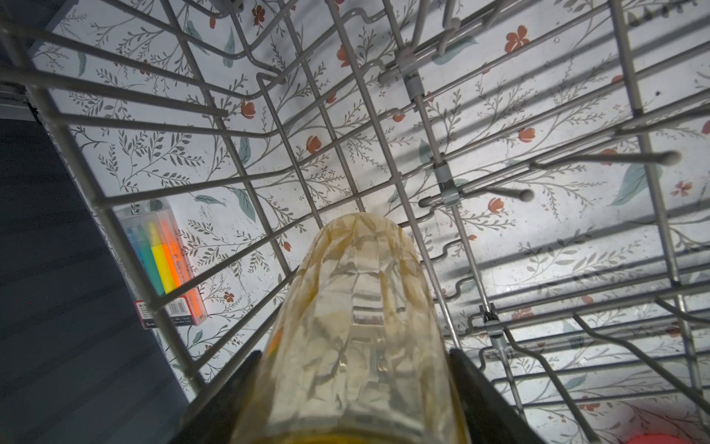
ok so the point at <560, 260> and the point at <110, 219>, which one is further away from the camera in this shot
Return JSON. Answer: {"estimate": "point at <560, 260>"}
Given the point at <160, 389> and the point at <599, 99>, return the one farther from the camera. Return JSON. Answer: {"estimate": "point at <160, 389>"}
Any idea how far the point at <647, 373> is from the point at <599, 99>? (Unit: metres) Return JSON. Answer: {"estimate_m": 0.207}
Judging by depth only, is the point at <641, 202> nearer to the viewer than the point at <583, 346>? Return JSON. Answer: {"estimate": true}
In this picture, how far from the camera is the point at <647, 373>? (Unit: metres) Return JSON. Answer: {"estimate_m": 0.201}
Based on this photo, what's the distance between the point at <560, 260> and the point at <110, 219>? (Unit: metres) Return JSON. Answer: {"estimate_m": 0.277}
Straight-line distance, the point at <160, 389> to the point at <641, 202>? (Unit: metres) Return JSON. Answer: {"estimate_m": 0.625}
